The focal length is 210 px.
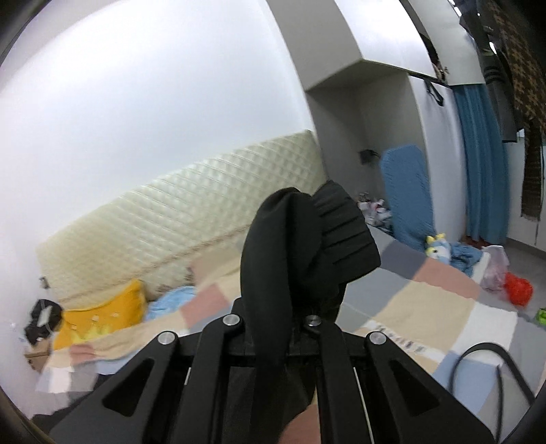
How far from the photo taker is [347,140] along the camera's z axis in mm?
1116

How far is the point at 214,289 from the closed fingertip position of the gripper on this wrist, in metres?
0.635

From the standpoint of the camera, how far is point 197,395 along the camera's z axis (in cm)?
4.3

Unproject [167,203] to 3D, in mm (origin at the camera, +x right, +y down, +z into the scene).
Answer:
(-467, -101, 867)

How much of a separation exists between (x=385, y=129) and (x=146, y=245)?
4.584 ft

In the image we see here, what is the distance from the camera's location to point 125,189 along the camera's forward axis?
2.779 feet

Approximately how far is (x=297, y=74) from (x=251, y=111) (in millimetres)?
345

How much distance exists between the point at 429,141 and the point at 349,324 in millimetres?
963

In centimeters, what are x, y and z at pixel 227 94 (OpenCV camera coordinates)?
(-22.3, -68.1, 92.7)

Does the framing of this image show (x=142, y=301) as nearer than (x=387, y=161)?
No

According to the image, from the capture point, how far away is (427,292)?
45.4cm

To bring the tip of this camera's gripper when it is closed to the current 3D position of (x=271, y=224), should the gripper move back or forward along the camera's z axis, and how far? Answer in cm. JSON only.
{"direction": "back", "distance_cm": 3.6}

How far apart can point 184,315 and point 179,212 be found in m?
0.453

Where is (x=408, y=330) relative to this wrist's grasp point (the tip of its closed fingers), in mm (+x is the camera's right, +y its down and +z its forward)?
(334, 218, 256)

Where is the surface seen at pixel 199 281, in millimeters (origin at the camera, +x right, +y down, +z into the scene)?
(-284, 226, 791)

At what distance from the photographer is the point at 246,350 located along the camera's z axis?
0.234ft

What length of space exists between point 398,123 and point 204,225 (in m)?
1.126

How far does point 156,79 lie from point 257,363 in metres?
1.226

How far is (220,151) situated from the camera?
975 millimetres

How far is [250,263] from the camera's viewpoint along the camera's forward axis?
0.090 metres

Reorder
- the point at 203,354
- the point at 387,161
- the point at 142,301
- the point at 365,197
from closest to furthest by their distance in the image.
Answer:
the point at 203,354 < the point at 387,161 < the point at 142,301 < the point at 365,197

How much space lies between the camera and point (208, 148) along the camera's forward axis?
3.130 feet

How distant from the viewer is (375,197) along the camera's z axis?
128.0 cm

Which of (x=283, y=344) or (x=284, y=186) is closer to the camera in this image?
(x=283, y=344)

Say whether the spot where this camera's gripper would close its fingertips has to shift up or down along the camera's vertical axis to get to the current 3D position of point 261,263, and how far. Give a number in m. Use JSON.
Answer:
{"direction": "up", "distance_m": 0.021}

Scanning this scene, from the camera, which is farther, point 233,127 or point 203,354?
point 233,127

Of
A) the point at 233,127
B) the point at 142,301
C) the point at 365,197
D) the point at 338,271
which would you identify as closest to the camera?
the point at 338,271
